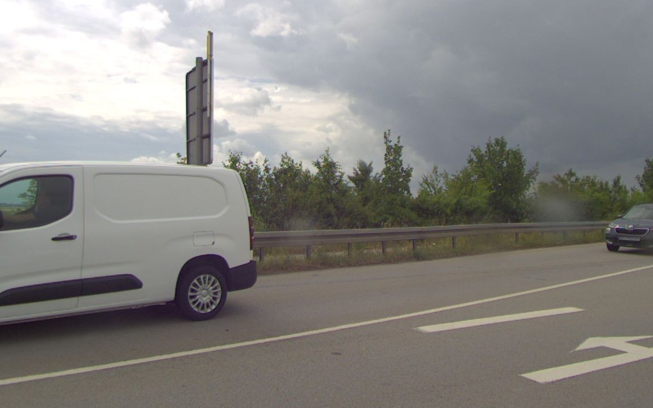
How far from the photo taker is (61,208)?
5.59 meters

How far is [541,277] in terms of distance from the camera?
1123cm

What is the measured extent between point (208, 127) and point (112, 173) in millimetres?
9133

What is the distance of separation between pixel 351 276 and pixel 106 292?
556cm

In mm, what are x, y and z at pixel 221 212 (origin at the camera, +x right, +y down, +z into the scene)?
(-1308, 93, 6808)

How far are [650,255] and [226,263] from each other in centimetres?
1406

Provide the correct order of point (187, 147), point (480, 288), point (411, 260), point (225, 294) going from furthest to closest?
point (187, 147) > point (411, 260) > point (480, 288) > point (225, 294)

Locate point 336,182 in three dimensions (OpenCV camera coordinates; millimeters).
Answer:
(351, -794, 21138)

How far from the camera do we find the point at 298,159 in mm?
20301

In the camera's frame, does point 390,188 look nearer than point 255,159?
No

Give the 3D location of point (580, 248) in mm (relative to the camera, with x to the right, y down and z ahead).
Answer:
(7861, 1336, 17797)

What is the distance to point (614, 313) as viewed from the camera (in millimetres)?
7802

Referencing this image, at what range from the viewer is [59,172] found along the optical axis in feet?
19.7

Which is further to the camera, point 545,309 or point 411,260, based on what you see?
point 411,260

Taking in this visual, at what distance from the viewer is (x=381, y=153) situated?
2428 cm

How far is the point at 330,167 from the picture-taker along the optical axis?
21.4 meters

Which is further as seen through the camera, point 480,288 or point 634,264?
point 634,264

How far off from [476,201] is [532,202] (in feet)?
18.4

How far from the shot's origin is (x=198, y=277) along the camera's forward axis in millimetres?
6582

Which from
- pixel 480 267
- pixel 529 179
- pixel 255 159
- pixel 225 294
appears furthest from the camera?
pixel 529 179

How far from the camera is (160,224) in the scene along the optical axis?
6.25 metres

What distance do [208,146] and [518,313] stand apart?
9.82 meters

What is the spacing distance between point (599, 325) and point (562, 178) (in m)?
30.6
